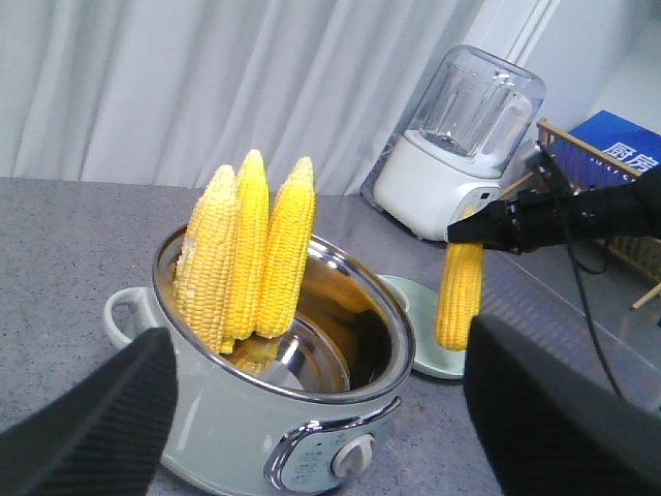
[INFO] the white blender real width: 208 mm
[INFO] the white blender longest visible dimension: 364 mm
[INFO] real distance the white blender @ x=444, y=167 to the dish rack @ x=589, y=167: 508 mm
